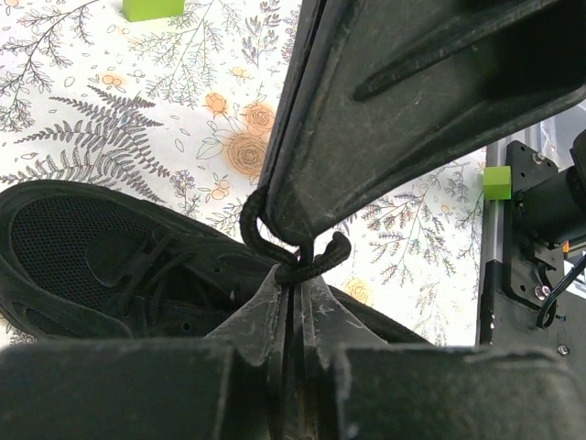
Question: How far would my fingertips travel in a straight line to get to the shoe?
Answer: 95 millimeters, roughly.

